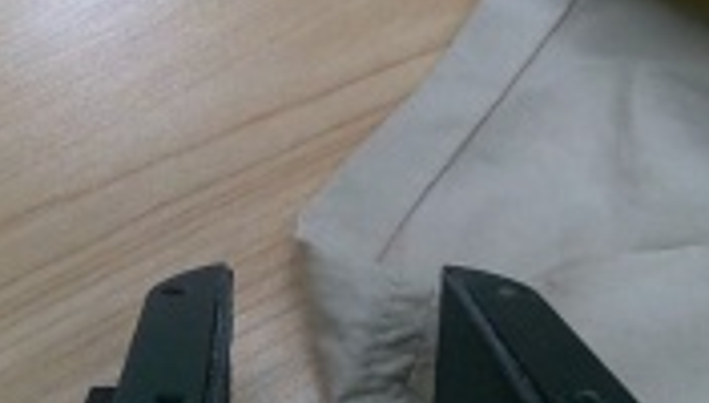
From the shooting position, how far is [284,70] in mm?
146

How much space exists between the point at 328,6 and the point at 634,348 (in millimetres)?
83

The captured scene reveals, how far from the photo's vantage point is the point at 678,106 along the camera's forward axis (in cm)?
12.7

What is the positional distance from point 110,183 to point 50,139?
14mm

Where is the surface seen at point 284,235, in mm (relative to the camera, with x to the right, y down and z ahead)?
(-10, 5, 122)

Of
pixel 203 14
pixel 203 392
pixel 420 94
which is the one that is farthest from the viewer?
pixel 203 14

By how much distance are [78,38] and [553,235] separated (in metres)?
0.088

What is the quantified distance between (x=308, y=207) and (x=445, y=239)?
2.0 cm

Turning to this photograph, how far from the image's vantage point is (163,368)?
0.250ft

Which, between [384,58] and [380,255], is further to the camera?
[384,58]

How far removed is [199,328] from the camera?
0.276 feet

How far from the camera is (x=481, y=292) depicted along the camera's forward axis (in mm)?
94

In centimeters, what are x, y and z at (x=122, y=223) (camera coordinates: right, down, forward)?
(-3.4, 0.3, 12.7)

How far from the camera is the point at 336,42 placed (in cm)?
15.0

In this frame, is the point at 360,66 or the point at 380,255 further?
the point at 360,66

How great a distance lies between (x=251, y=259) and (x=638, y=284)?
0.051m

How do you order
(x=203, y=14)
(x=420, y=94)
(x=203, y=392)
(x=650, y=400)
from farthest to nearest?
(x=203, y=14), (x=420, y=94), (x=650, y=400), (x=203, y=392)

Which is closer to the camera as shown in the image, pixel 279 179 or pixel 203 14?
pixel 279 179

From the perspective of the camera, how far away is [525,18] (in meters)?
0.142

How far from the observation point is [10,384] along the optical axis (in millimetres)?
111

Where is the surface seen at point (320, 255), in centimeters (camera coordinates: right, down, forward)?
(-0.4, 0.7, 10.6)

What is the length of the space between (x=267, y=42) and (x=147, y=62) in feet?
0.067

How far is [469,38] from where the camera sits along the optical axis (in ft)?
0.460
